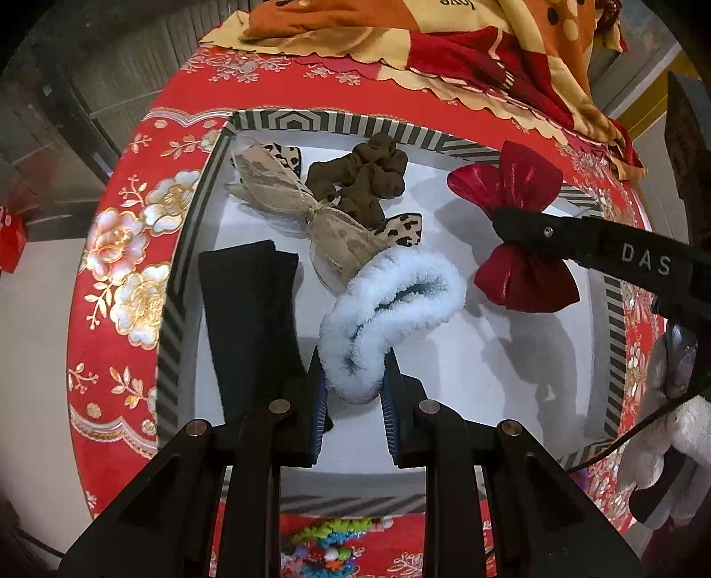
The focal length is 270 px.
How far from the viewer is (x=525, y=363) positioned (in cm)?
16.4

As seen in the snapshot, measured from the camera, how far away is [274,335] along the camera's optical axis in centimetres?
12.0

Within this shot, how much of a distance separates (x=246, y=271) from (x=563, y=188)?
25.8cm

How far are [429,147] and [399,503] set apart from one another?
0.737ft

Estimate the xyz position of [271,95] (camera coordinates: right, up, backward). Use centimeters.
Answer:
(-7.5, 18.0, -19.8)

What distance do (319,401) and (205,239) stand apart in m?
0.117

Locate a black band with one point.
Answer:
(249, 311)

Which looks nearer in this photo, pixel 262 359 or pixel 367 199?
pixel 262 359

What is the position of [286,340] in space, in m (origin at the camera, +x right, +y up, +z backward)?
(-0.031, -0.023, -0.125)

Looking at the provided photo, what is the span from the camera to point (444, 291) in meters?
0.114

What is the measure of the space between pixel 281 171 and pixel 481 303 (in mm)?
149

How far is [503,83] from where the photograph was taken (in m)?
0.233

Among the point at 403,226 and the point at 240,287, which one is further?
the point at 403,226

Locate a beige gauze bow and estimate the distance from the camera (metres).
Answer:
(285,196), 0.135 metres

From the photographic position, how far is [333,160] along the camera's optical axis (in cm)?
15.7

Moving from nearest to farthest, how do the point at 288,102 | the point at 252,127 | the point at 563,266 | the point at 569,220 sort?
the point at 569,220 < the point at 563,266 < the point at 252,127 < the point at 288,102

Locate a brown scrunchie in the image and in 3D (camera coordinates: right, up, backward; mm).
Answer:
(365, 178), at (8, 68, -157)

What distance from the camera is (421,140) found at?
0.165 m

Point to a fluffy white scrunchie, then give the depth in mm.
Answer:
[391,307], 107 mm

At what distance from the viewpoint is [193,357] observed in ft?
0.446

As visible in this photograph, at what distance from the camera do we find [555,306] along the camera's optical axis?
0.401ft
